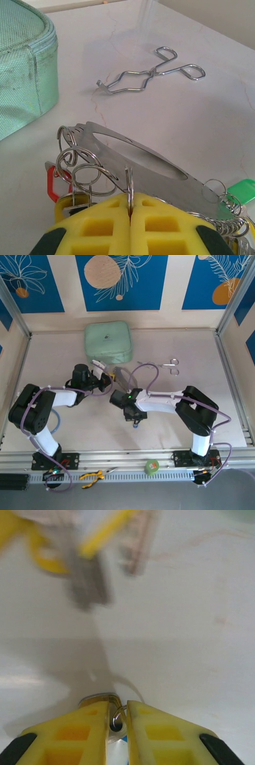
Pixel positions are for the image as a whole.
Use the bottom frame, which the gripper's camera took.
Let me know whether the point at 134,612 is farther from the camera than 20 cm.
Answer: no
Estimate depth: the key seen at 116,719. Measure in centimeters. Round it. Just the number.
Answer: 9
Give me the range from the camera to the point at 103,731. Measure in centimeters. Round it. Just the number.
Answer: 7
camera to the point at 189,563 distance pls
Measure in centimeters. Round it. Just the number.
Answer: 8
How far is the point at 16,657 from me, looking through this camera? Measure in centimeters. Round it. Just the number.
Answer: 8
